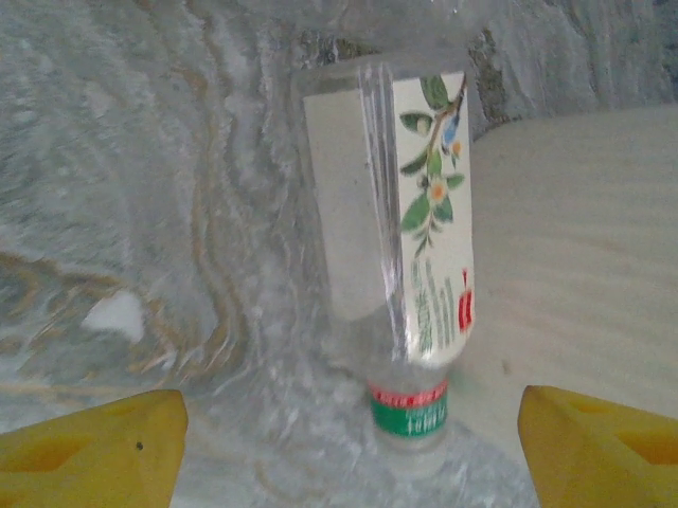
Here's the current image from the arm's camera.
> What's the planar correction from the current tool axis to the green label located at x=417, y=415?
It's 3.4 centimetres right and 8.6 centimetres down in the gripper's frame.
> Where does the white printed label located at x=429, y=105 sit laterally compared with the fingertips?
Probably 2.7 centimetres right.
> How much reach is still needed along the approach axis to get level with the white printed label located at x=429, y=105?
8.3 centimetres more.
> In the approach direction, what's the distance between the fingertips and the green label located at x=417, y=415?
I'd say 8.0 centimetres.
